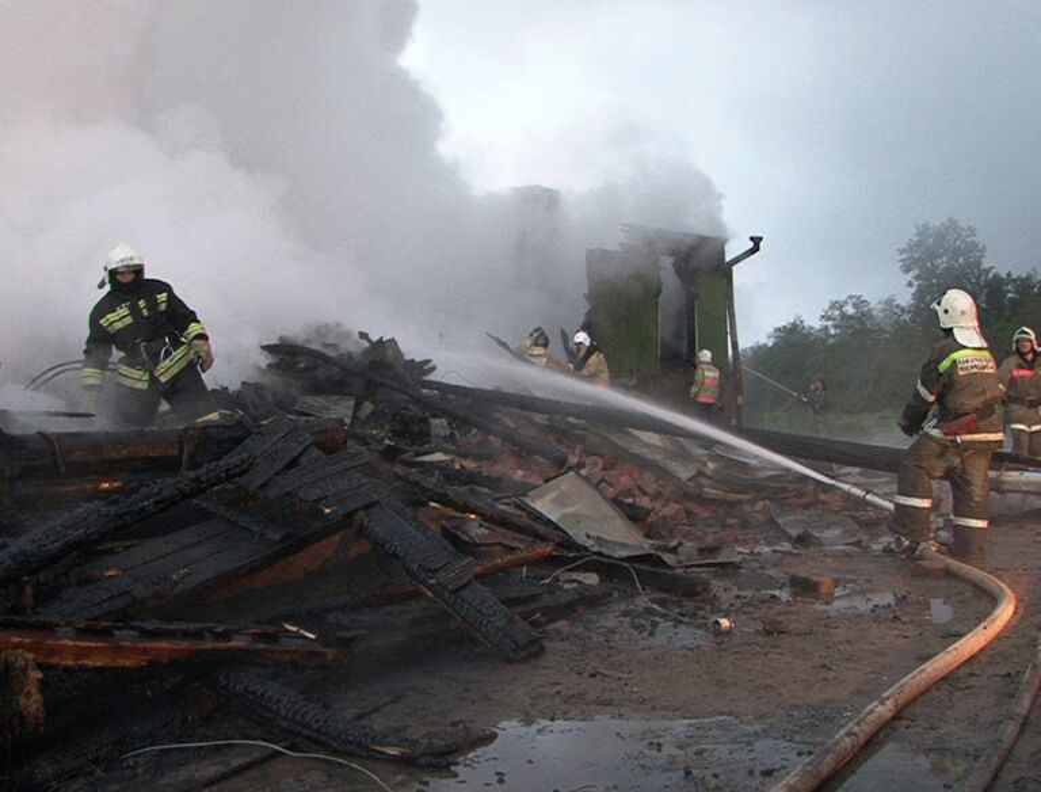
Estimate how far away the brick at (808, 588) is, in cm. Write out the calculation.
Opposite edges: (786, 582), (834, 590)
Physical size ≈ 28.1 cm
Size in pixels = √((834 - 786)² + (590 - 582)²) = 49 px
Focal length ≈ 890 px
Depth = focal length × physical size / size in pixels = 890 × 28.1 / 49 = 510.4 cm
